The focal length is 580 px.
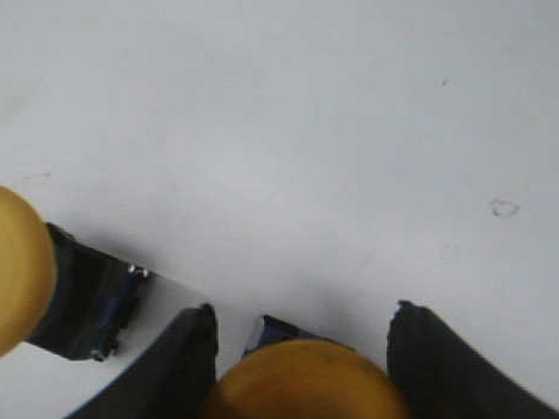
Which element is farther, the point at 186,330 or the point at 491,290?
the point at 491,290

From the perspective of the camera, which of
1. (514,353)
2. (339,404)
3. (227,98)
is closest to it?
(339,404)

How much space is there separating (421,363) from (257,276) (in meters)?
0.092

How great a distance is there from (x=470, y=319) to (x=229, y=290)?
0.257 feet

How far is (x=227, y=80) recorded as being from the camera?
0.206 meters

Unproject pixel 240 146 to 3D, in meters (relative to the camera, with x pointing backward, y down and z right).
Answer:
(-0.201, -0.022, -0.013)

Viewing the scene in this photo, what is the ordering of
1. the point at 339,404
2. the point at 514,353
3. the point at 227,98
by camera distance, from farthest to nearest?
the point at 227,98 → the point at 514,353 → the point at 339,404

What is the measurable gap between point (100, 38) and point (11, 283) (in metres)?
0.120

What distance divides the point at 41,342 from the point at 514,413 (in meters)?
0.117

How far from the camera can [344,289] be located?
19.0cm

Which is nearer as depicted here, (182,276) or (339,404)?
(339,404)

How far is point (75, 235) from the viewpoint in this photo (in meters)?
0.198

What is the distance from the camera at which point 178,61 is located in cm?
20.8

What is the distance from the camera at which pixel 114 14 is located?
213 mm

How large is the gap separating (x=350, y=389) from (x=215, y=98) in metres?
0.129

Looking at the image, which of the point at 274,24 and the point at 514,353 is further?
the point at 274,24

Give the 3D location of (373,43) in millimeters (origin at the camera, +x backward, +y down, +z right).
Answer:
(-207, -59, 33)

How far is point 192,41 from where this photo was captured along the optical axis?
0.210 m

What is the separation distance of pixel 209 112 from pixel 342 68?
0.160 ft

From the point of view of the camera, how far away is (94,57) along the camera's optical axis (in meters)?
0.210

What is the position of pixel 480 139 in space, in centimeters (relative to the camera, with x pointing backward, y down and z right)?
(-19.8, -2.4, 6.9)

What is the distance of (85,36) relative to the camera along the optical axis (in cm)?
21.2

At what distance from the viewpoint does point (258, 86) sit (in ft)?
0.674
